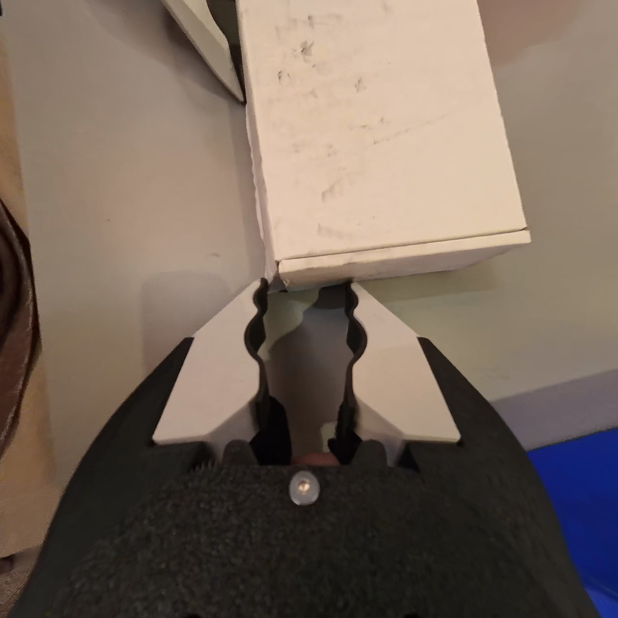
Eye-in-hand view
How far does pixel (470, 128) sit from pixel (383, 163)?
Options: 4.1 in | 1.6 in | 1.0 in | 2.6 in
1.6 in
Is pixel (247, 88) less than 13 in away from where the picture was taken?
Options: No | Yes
Yes
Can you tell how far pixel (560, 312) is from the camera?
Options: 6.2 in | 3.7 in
6.2 in
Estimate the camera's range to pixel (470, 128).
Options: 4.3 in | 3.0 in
4.3 in
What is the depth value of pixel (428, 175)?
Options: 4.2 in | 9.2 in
4.2 in
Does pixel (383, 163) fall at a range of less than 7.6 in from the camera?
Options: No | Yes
Yes
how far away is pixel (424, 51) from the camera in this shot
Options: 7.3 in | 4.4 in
4.4 in
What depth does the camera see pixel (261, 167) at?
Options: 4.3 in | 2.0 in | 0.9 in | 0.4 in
4.3 in
